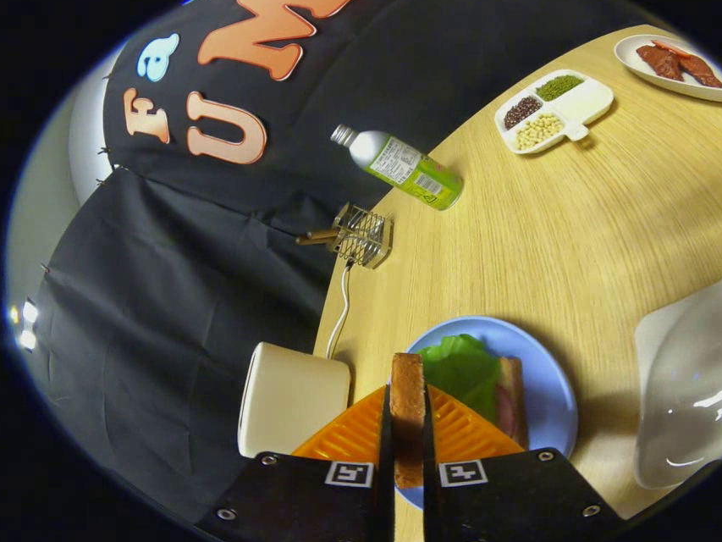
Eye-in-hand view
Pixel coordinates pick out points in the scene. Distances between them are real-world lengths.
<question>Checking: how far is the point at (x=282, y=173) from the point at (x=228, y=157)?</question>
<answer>about 20.8 centimetres</answer>
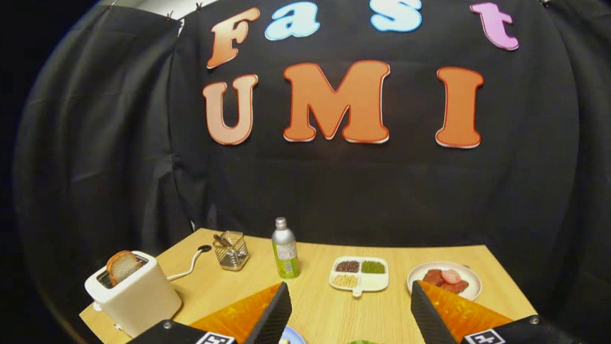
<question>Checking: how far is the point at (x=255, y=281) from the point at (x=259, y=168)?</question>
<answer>about 50.8 centimetres</answer>
